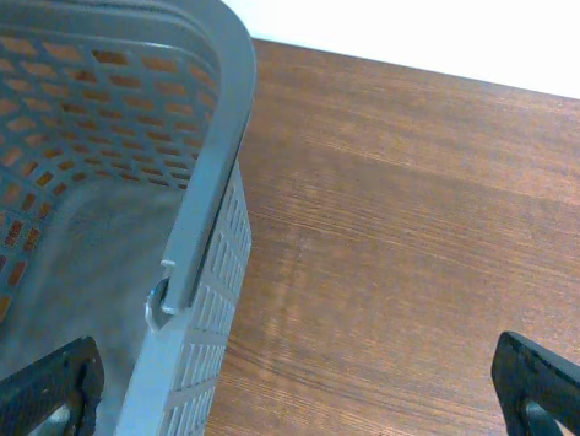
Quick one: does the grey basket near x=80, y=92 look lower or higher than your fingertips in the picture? higher
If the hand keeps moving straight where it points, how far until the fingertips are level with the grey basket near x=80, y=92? 25.7 cm
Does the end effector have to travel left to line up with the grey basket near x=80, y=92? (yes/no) yes
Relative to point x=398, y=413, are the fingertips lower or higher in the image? higher
